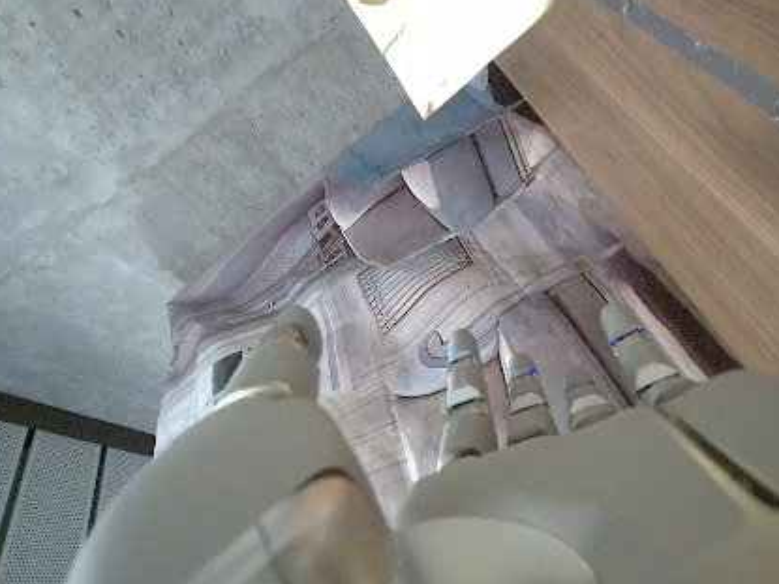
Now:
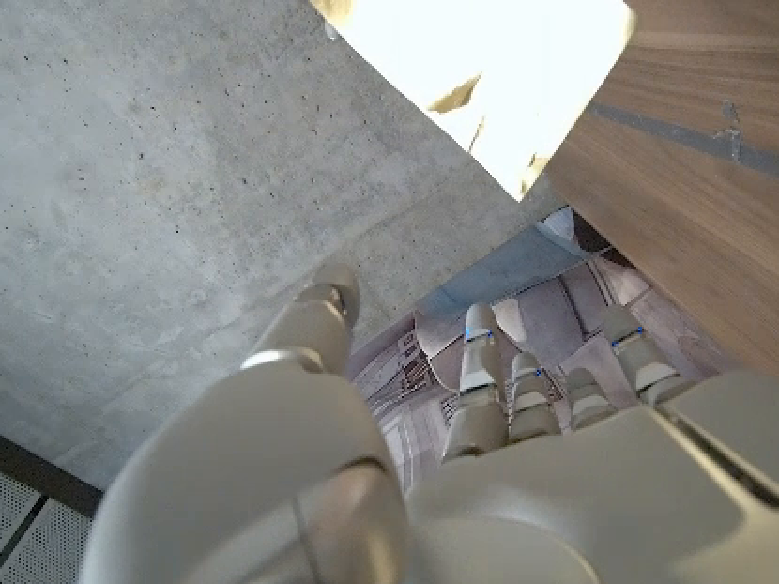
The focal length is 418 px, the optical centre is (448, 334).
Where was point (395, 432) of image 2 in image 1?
[314, 308]
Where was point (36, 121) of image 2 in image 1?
out of view
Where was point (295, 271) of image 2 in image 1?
[175, 134]
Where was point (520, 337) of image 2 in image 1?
[434, 203]
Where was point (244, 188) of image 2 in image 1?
[80, 24]
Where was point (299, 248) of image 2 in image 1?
[173, 105]
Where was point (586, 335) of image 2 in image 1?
[497, 198]
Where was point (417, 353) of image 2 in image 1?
[330, 225]
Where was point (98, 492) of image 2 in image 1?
[2, 395]
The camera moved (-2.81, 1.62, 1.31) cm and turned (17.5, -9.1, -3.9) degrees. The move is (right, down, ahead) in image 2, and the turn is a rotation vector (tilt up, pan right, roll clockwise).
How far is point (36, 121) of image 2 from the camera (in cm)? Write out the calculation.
In image 1: out of view, so can't triangulate
Estimated depth ≈ 78.2 cm
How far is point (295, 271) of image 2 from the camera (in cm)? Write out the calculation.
In image 1: (175, 134)
Lens distortion: small, but non-square pixels can throw off triangulation
Estimated depth ≈ 100.1 cm
